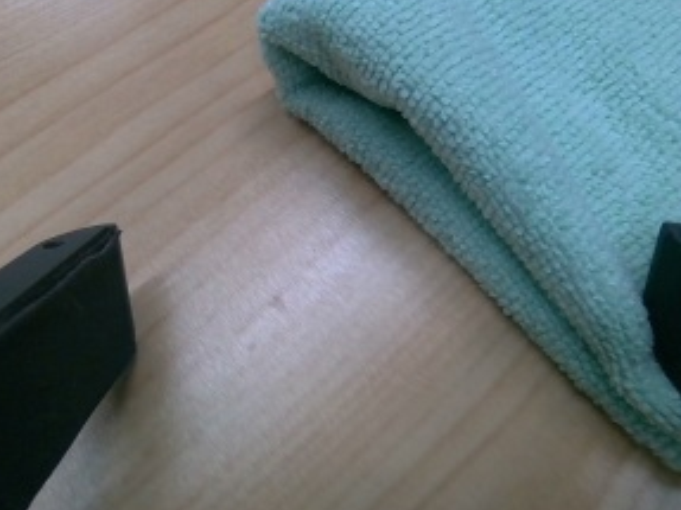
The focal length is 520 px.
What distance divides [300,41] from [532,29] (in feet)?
0.15

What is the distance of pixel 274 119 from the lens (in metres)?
0.12

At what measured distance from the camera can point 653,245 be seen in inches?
3.47

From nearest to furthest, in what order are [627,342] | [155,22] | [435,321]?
[627,342] → [435,321] → [155,22]

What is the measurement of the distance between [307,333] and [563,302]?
0.150ft

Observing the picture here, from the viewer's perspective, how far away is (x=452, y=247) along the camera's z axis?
0.324ft

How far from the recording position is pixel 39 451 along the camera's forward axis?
6.4 centimetres

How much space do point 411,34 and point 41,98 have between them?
0.09 m

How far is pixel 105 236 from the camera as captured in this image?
0.08m

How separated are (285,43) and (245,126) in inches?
1.02

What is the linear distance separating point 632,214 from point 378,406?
5.7cm

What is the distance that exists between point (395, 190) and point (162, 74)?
0.06 m

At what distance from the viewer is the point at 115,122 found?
0.12 meters

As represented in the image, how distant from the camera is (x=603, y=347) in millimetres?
81

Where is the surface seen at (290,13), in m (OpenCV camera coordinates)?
(-0.009, -0.043, 0.091)

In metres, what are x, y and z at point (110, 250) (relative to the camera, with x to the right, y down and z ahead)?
(-0.035, -0.001, 0.078)

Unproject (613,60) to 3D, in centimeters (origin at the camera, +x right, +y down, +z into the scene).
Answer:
(5.4, -3.8, 9.9)

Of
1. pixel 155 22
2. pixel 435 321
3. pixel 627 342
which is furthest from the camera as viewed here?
pixel 155 22

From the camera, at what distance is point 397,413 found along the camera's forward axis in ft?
0.30

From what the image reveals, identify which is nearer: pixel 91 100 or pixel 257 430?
pixel 257 430

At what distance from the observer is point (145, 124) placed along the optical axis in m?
0.12

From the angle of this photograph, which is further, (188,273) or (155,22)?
(155,22)

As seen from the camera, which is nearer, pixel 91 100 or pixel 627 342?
pixel 627 342
